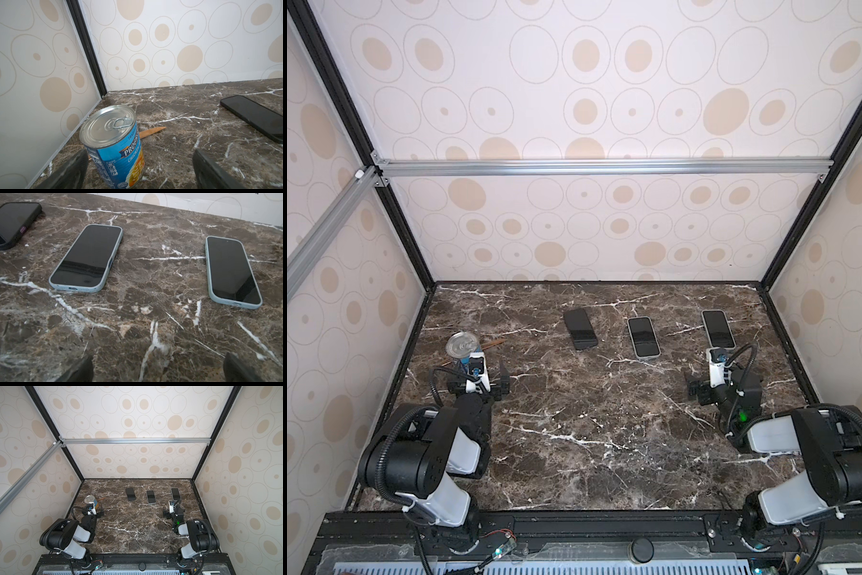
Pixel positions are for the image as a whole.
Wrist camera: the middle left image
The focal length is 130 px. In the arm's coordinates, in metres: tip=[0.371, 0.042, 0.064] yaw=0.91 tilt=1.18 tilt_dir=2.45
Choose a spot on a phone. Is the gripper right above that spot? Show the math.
Phone: at (234, 270)
Where the gripper would land: (153, 376)
Offset right in the image ≈ 0.134 m
Offset up in the image ≈ 0.139 m
Image right, in the arm's axes = (cos(yaw), sin(yaw)) = (cos(0.91), sin(0.91)) = (0.614, 0.790)
Image up, in the arm's axes = (-sin(yaw), cos(yaw)) = (-0.790, 0.614)
Move = offset right × image right + offset up × image up = 0.134 × (0.614, 0.790) + 0.139 × (-0.790, 0.614) = (-0.028, 0.191) m
New position = tip + move = (0.371, 0.042) + (-0.028, 0.191) = (0.343, 0.233) m
Length of the move = √((-0.028)² + 0.191²) = 0.193 m
Lined up (within 0.02 m)? 0.193 ≥ 0.02, so no
